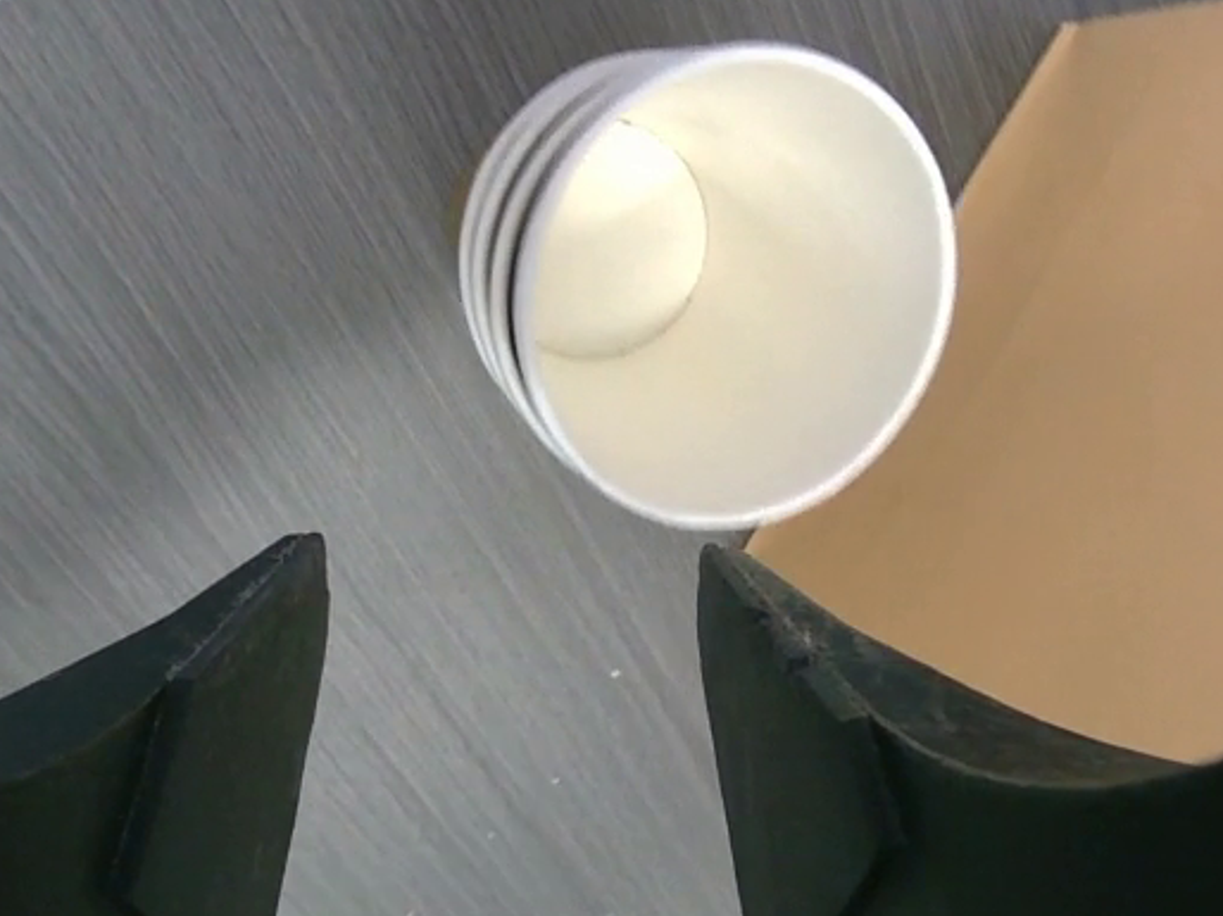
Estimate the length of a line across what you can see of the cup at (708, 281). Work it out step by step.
True size ≈ 8.9 cm
Endpoints: (690, 49), (727, 526)
Size in the image = √((727 - 690)² + (526 - 49)²) = 478 px
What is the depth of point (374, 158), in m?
0.293
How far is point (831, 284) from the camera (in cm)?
22.5
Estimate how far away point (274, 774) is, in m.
0.118
